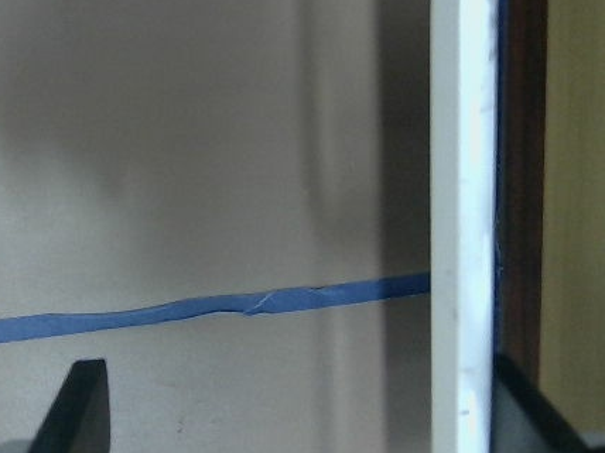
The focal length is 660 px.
What side-to-side motion aligns the claw with the white handle near (x=460, y=225), in centimetres? Round it.
=> 3 cm right
As seen by the hand camera, should the hand move up or down to line up on the white handle near (x=460, y=225)?
=> up
What's the camera depth reading for the white handle near (x=460, y=225), in centimetres? Round it.
=> 12 cm
